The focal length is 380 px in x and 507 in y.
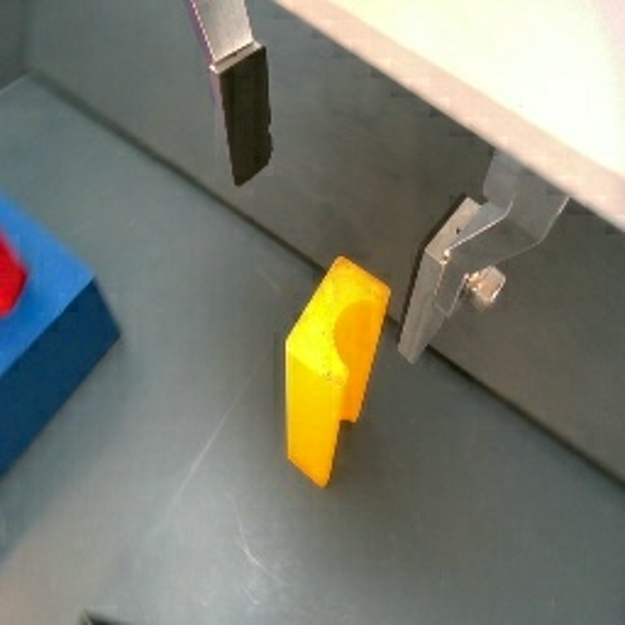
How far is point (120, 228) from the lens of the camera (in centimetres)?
32.6

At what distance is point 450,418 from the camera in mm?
258

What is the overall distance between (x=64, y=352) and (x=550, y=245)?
31.1 cm

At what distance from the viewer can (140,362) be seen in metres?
0.27

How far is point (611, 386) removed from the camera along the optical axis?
0.758ft

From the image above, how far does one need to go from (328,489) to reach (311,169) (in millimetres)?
178

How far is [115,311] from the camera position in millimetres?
288

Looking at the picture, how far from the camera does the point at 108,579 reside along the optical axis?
0.21 m

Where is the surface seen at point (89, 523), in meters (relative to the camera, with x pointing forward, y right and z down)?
(0.221, -0.127, 0.093)

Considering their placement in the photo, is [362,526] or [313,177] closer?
[362,526]

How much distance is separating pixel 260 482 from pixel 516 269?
193 millimetres

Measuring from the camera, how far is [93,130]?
15.11 inches

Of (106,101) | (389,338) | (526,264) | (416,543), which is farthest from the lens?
(106,101)

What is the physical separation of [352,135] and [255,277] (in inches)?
4.36

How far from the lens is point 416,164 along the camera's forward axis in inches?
10.48

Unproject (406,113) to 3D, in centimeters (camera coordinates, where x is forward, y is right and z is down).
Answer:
(26.6, 7.1, -10.5)

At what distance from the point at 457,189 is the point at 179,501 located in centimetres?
23.4

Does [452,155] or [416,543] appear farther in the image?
[452,155]

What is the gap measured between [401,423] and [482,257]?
6.60 inches

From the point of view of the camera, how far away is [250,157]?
14.6 centimetres

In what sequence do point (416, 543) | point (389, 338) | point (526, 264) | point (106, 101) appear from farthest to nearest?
point (106, 101), point (389, 338), point (526, 264), point (416, 543)

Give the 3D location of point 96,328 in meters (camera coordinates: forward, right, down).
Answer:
(0.255, -0.141, 0.008)

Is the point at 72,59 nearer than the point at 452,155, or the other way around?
the point at 452,155
